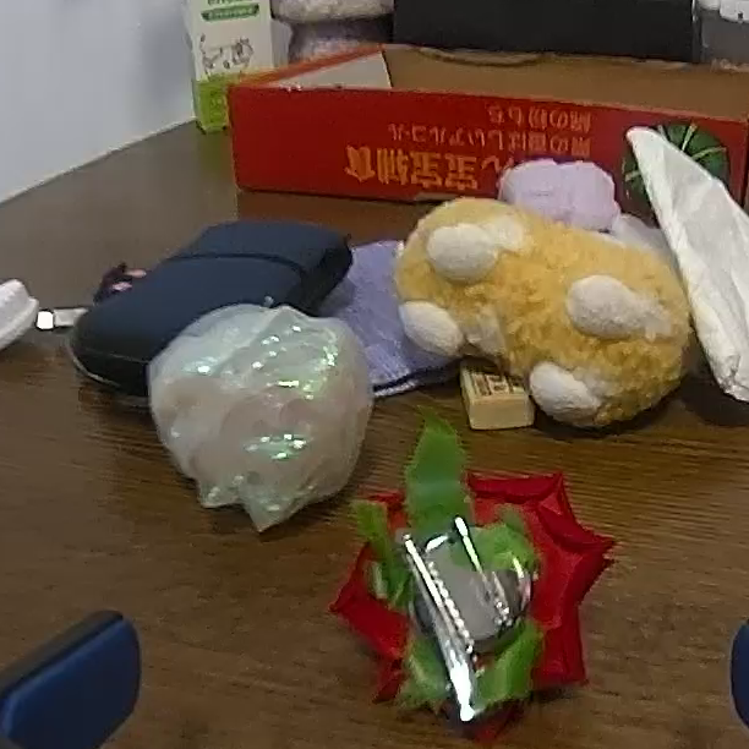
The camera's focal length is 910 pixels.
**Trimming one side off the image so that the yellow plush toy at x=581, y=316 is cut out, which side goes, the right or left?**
right

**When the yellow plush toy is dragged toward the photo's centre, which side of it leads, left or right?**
left

